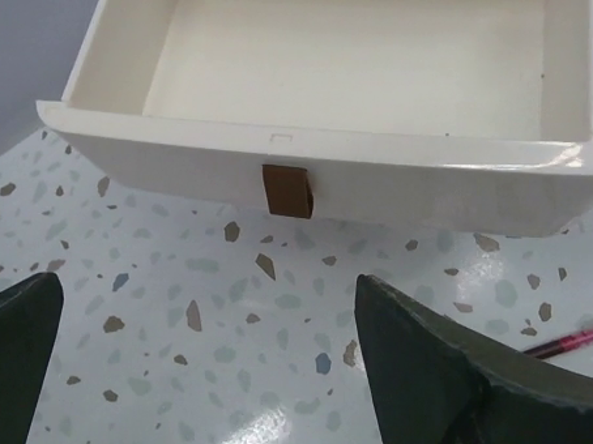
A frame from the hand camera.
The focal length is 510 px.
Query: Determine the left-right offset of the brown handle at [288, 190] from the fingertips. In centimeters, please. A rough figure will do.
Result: 3 cm right
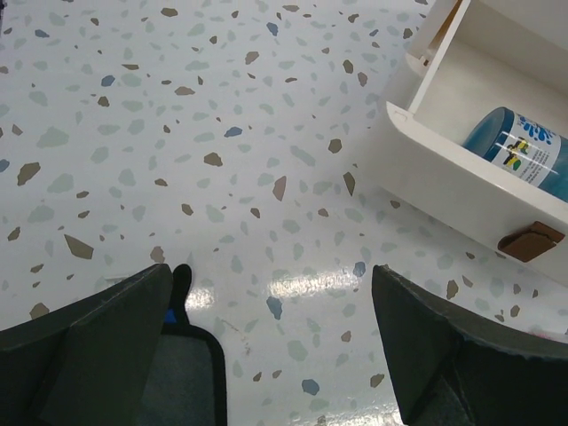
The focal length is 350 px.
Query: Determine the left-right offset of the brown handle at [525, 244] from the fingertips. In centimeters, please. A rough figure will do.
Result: 17 cm right
